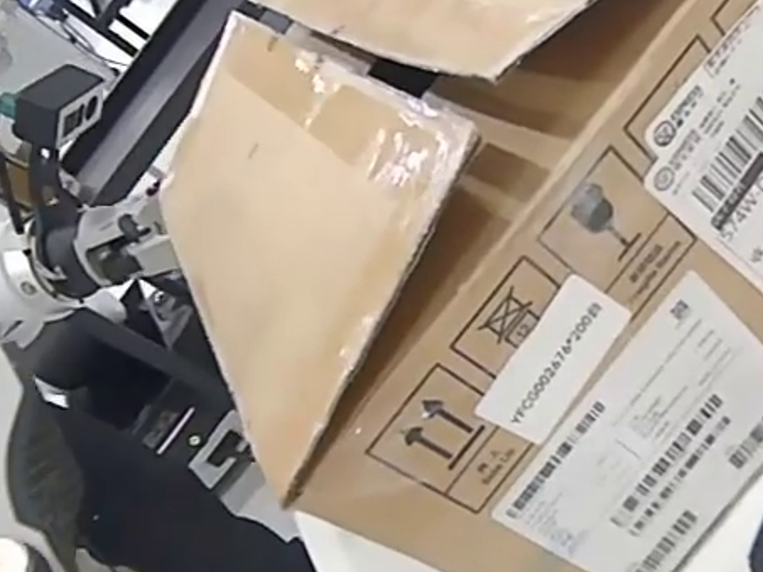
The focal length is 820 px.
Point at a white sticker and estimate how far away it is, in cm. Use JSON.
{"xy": [692, 405], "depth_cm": 26.5}
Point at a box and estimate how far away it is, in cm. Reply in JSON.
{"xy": [514, 318], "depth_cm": 22.2}
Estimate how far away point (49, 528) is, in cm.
9.2
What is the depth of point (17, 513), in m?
0.087
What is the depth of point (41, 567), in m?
0.080
